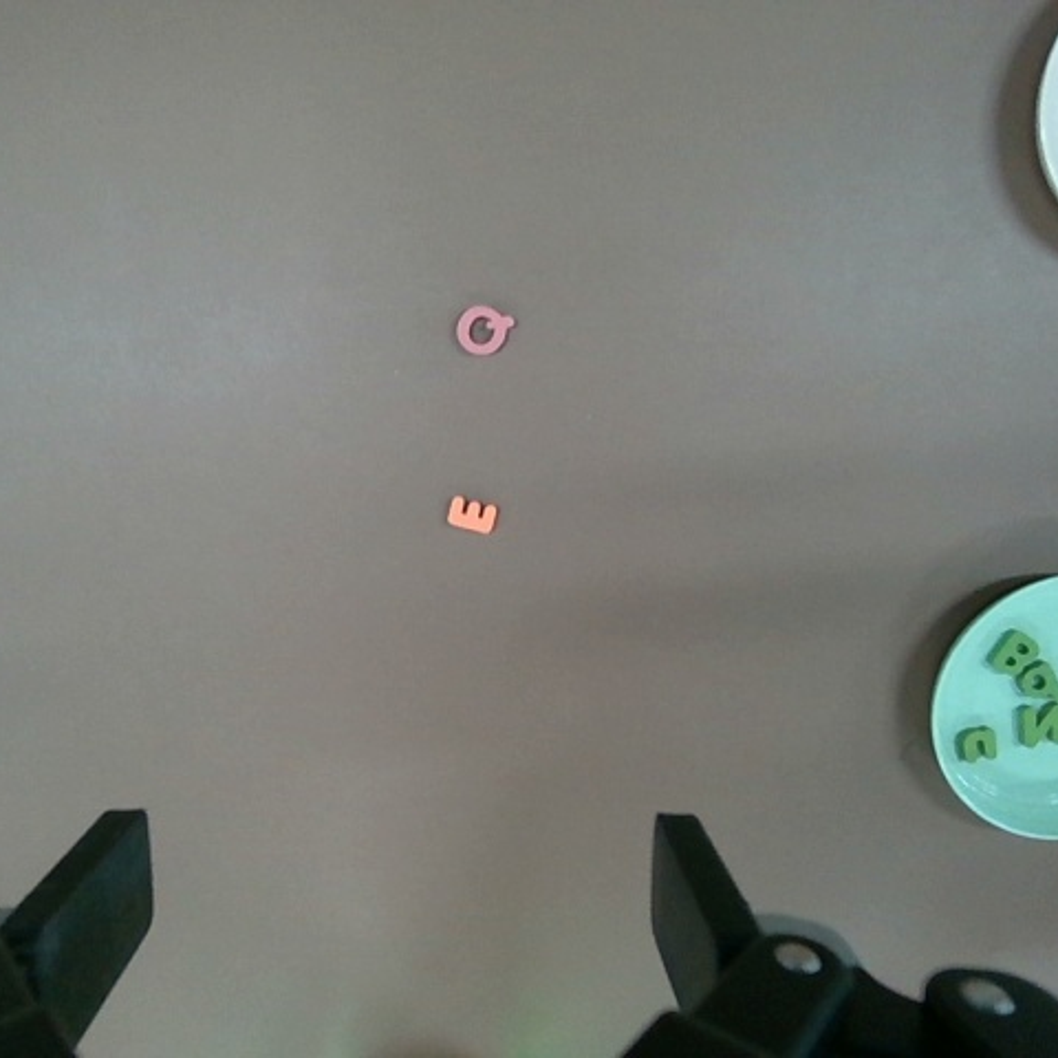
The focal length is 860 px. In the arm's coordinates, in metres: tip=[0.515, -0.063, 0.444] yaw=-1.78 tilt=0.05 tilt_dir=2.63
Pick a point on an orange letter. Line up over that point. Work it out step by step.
Orange letter: pixel (474, 514)
Spot straight below the gripper: (449, 539)
Offset right in the image ≈ 0.018 m
Offset up in the image ≈ 0.018 m
Image right, in the arm's axes = (cos(yaw), sin(yaw)) = (cos(-1.78), sin(-1.78)) = (-0.208, -0.978)
Image up, in the arm's axes = (-sin(yaw), cos(yaw)) = (0.978, -0.208)
Move = offset right × image right + offset up × image up = 0.018 × (-0.208, -0.978) + 0.018 × (0.978, -0.208) = (0.014, -0.021) m
Target = tip + move = (0.515, -0.063) + (0.014, -0.021) = (0.529, -0.084) m
Length of the move = √(0.014² + (-0.021)²) = 0.025 m
Lined up already (within 0.02 m)? 0.025 ≥ 0.02, so no
